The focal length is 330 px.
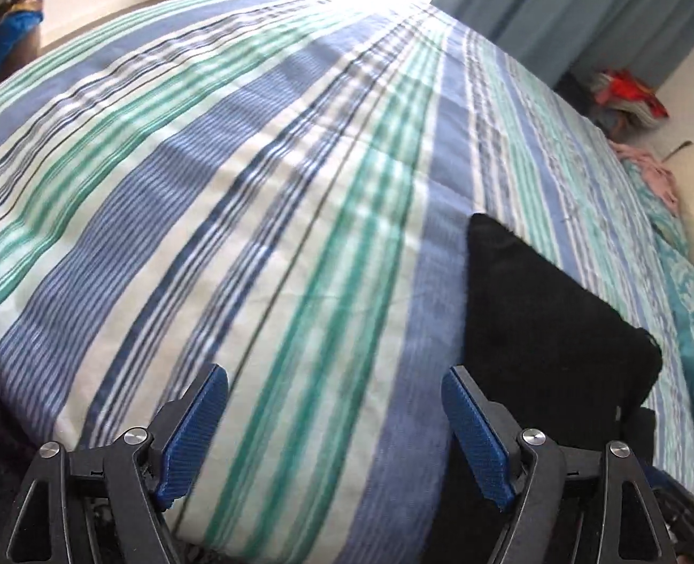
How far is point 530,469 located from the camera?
59 mm

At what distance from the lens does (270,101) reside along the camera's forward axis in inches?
10.65

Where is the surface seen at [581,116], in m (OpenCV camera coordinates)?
(1.201, -0.831, 1.201)

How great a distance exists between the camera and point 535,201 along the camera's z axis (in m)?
0.393

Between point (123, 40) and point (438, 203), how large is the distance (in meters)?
0.407

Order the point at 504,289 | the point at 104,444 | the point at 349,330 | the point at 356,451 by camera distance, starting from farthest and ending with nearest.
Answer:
1. the point at 504,289
2. the point at 349,330
3. the point at 356,451
4. the point at 104,444

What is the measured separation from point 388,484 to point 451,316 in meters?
0.119

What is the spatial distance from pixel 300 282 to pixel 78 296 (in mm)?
128

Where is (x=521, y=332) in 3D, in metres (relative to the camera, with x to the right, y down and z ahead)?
(0.136, 0.039, 0.228)

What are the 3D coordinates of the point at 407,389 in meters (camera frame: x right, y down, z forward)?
(0.035, 0.061, 0.179)

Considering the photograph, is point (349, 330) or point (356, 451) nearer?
point (356, 451)

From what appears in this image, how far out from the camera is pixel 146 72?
22.7 centimetres

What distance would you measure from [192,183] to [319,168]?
0.318 ft

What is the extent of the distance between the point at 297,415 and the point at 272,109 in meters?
0.251

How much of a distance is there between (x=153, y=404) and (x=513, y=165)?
500 millimetres

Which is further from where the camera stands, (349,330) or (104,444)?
(349,330)

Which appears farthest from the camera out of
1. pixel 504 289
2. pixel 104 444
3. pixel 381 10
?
pixel 381 10

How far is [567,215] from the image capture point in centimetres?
43.9

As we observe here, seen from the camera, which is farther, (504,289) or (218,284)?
(504,289)

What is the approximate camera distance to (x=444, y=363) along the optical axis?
198 millimetres

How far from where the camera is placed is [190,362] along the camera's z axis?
0.145 metres

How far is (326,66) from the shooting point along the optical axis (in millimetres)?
348

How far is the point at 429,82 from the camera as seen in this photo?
1.472 feet
